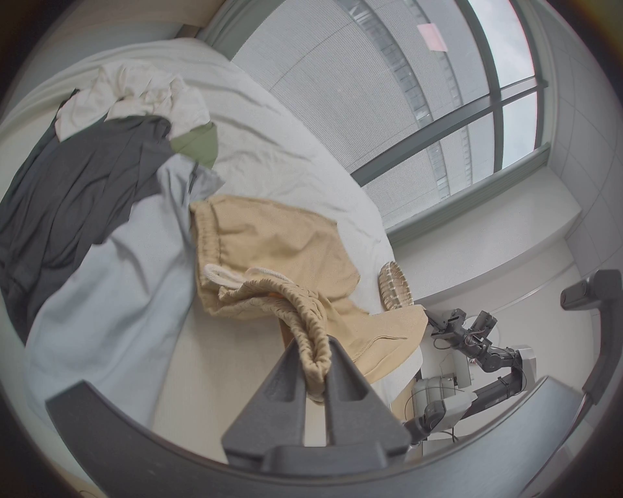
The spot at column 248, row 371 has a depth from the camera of nineteen centimetres.
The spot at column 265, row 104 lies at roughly sixty centimetres from the camera.
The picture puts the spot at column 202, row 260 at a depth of eighteen centimetres.
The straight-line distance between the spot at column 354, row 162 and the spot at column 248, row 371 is one hundred fifty-seven centimetres.
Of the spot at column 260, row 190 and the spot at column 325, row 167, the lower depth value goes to the spot at column 260, row 190.
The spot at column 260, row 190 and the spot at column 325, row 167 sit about fifty-six centimetres from each other.
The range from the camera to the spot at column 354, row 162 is one hundred thirty-six centimetres.
